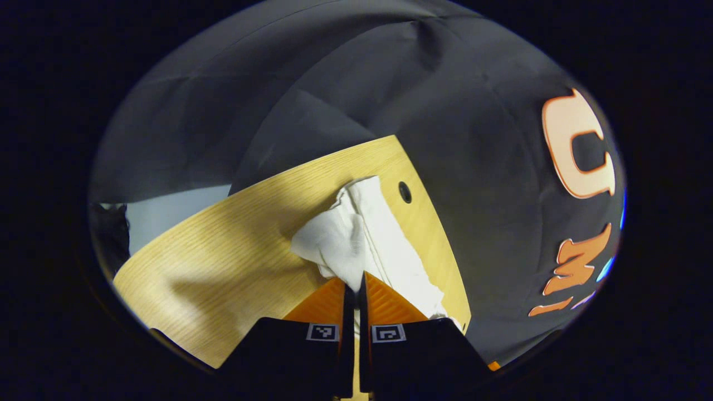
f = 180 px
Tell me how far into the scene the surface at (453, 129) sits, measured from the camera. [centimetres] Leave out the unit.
35.3
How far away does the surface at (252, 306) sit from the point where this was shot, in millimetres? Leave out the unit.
106
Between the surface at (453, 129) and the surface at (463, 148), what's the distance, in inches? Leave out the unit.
2.4
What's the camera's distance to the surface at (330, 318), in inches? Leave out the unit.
2.8
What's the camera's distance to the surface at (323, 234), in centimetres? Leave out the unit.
16.1
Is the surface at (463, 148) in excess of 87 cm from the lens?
No
